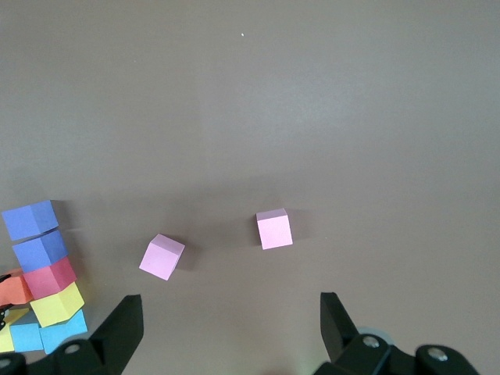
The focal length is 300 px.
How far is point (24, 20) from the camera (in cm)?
59.0
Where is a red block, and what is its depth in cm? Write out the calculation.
Position in the image: (45, 281)
Opposite edges: (46, 266), (56, 292)
Size in the image = sqrt((56 - 46)**2 + (292 - 266)**2) = 28 px
Real size ~ 5.8 cm
Distance from the camera = focal length * real size / size in the image = 300 * 5.8 / 28 = 62.1 cm
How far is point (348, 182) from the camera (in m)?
0.64
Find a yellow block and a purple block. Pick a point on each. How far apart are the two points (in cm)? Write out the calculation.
Yellow block: pixel (55, 308), depth ~ 61.6 cm
Purple block: pixel (164, 251), depth ~ 59.8 cm
Gap across the image ~ 26.3 cm
Depth gap = 61.6 - 59.8 = 1.8 cm
Total distance = sqrt(gap across the image**2 + depth gap**2) = sqrt(26.3**2 + 1.8**2) = 26.4 cm
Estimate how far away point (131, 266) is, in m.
0.67
